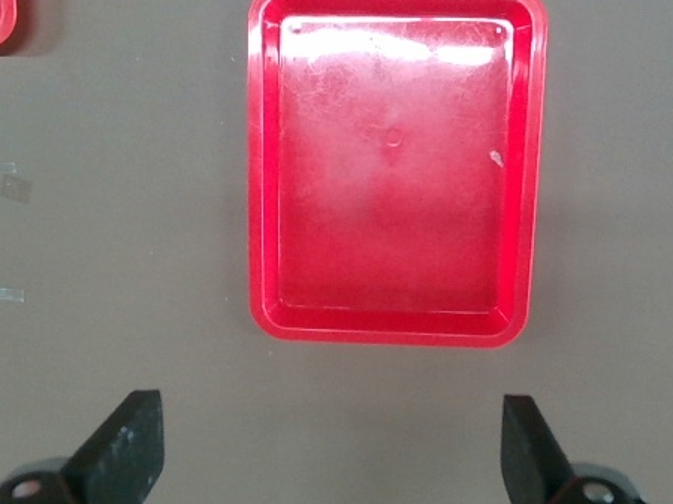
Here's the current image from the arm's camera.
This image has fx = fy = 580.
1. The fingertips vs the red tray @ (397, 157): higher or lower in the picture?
lower
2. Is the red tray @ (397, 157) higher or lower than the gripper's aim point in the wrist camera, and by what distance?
up 51mm
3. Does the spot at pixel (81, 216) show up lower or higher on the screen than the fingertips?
higher
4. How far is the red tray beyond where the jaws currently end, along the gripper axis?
400mm
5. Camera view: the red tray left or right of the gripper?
right
